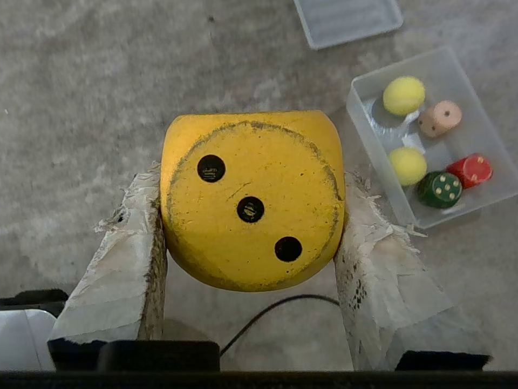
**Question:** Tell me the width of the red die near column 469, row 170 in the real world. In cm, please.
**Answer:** roughly 5.3 centimeters

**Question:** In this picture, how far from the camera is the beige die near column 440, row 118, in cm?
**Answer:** Somewhere near 56.5 centimeters.

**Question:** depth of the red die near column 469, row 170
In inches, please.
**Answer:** 21.5 inches from the camera.

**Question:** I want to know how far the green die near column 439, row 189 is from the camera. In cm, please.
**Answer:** 54.5 centimeters from the camera.

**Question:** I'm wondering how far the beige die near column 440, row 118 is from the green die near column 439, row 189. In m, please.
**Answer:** About 0.120 meters apart.

